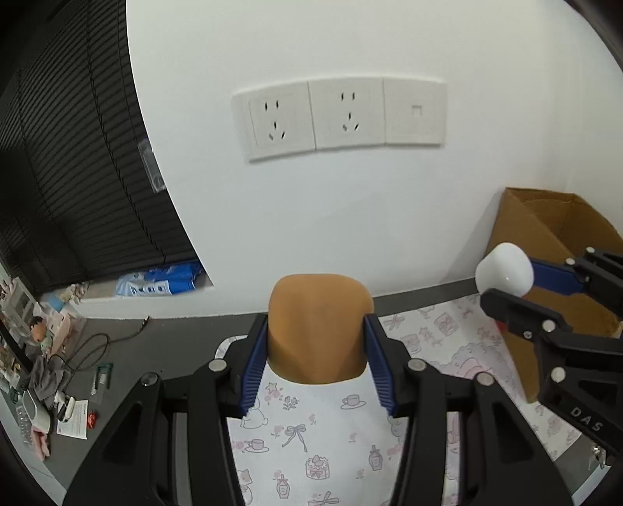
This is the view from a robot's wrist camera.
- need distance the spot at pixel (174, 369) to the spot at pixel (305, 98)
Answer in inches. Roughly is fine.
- 19 inches
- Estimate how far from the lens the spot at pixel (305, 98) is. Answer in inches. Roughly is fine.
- 9 inches
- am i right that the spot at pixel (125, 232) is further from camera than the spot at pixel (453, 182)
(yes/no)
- Yes
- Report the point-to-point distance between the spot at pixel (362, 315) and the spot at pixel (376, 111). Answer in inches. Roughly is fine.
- 9 inches
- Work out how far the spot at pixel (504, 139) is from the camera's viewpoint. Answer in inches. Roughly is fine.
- 10 inches
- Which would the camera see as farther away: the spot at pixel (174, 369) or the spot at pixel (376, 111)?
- The spot at pixel (174, 369)
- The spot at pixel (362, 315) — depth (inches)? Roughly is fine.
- 4 inches
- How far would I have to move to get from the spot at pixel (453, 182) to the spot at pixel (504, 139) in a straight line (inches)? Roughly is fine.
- 5 inches
